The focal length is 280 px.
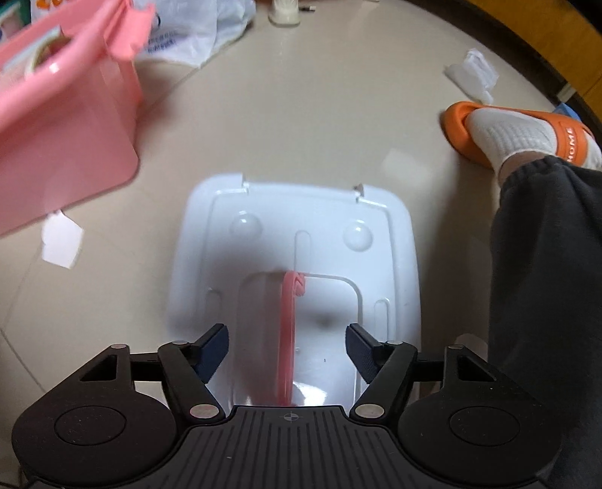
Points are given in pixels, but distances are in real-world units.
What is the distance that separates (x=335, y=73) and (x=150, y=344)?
36.8cm

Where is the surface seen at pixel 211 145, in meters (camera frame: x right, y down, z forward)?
(-0.078, -0.116, 0.252)

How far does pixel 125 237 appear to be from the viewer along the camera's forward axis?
0.22m

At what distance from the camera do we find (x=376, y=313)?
20.4 cm

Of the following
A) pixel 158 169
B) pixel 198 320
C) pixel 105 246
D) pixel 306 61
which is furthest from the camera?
pixel 306 61

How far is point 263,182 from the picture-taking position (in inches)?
9.62

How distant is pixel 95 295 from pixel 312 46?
415 millimetres

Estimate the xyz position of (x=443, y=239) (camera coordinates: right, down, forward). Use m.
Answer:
(0.150, -0.024, 0.248)

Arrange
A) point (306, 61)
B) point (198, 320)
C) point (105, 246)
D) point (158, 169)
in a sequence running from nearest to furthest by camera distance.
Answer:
point (198, 320), point (105, 246), point (158, 169), point (306, 61)

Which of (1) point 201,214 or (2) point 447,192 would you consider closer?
(1) point 201,214

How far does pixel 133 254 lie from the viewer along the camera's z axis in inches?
8.53

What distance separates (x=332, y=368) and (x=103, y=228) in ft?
0.77

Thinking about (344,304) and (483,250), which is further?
(483,250)

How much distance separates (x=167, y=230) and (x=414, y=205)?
232 mm

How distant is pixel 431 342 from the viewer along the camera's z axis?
218 mm

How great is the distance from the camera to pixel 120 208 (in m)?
0.23

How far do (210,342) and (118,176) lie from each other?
202 mm

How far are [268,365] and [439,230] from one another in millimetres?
204

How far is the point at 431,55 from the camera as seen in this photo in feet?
1.16

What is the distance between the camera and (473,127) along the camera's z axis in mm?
243

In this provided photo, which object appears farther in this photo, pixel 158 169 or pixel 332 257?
pixel 158 169

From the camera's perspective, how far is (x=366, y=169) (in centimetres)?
26.0

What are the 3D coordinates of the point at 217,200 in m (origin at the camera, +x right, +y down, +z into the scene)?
(-0.059, -0.050, 0.217)
